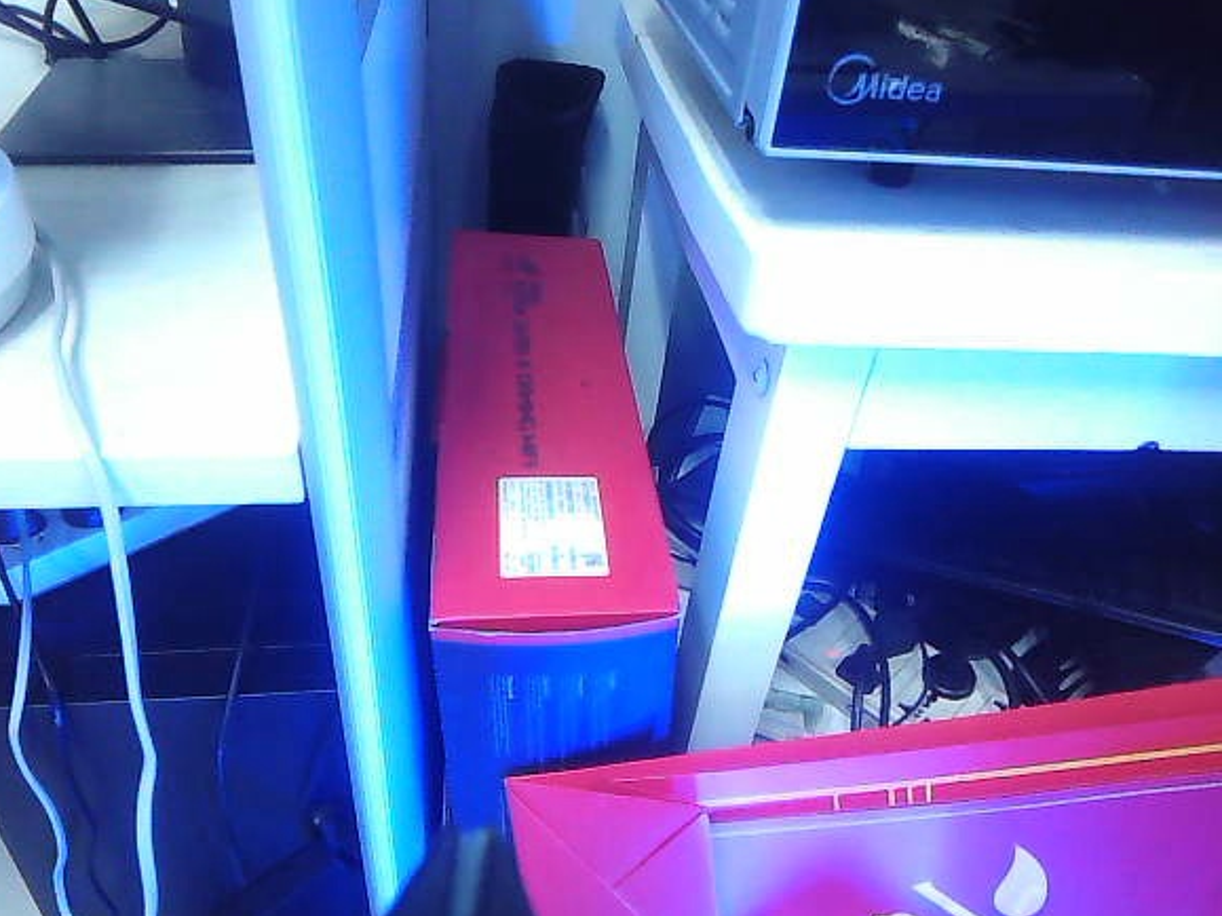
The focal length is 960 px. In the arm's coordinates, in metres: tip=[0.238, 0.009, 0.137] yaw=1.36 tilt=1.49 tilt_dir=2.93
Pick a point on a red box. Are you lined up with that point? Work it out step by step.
Red box: pixel (547, 433)
Where the gripper would land if lowered straight down: below the picture
Offset right in the picture ~ 0.001 m
Offset up in the picture ~ 0.386 m
Picture right, in the arm's axes = (cos(yaw), sin(yaw)) = (cos(1.36), sin(1.36)) = (0.209, 0.978)
Picture up, in the arm's axes = (-sin(yaw), cos(yaw)) = (-0.978, 0.209)
Move = offset right * picture right + offset up * picture up = 0.001 * (0.209, 0.978) + 0.386 * (-0.978, 0.209) = (-0.377, 0.082) m
New position = tip + move = (0.238, 0.009) + (-0.377, 0.082) = (-0.139, 0.091) m
Distance to move = sqrt((-0.377)**2 + 0.082**2) = 0.386 m
Lined up (within 0.02 m)? 0.386 >= 0.02, so no
